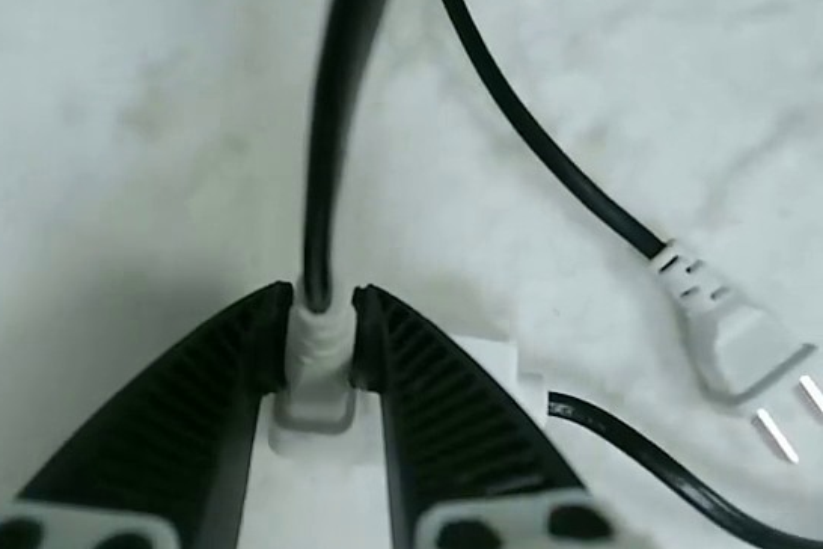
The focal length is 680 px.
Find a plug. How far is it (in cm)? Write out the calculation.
Location: (751, 365)
Opposite edges: (703, 387), (764, 310)
Size in pixels = sqrt((764 - 703)^2 + (387 - 310)^2) = 98 px
Actual size ≈ 2.1 cm
Distance from the camera = focal length * actual size / size in pixels = 680 * 2.1 / 98 = 14.6 cm
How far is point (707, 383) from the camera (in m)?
0.150
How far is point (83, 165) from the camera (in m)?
0.151
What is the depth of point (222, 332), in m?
0.119
